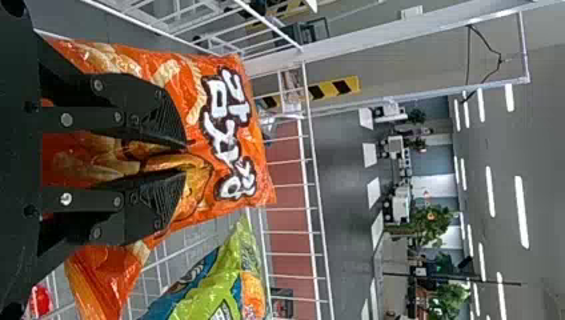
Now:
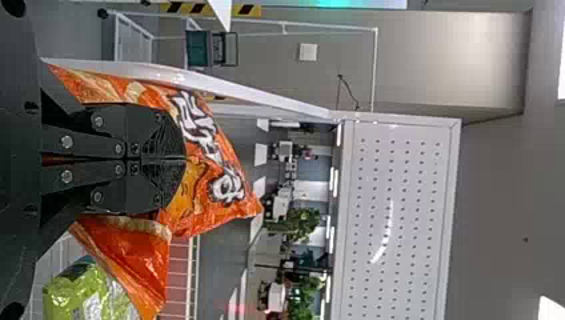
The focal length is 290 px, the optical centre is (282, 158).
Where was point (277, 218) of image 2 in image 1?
[399, 220]
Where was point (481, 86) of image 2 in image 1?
out of view
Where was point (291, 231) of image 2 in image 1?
[418, 233]
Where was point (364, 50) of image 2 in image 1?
out of view
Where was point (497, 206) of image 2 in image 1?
out of view
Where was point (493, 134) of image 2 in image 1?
out of view
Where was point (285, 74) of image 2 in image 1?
[388, 50]
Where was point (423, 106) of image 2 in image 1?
out of view
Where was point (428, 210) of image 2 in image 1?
out of view
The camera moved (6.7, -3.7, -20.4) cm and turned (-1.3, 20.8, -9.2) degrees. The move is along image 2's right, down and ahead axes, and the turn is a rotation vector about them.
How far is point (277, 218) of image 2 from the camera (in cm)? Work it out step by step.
Same point in image 1: (399, 220)
Lens distortion: small
With the camera's turn undone = (399, 220) rotated by (1.3, -20.8, 9.2) degrees = (278, 218)
Parallax in x = 278 - 277 = 1 px, too small to triangulate
Depth ~ 919.6 cm
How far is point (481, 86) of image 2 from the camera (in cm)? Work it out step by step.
Same point in image 1: out of view, so can't triangulate
Depth ~ 200.8 cm
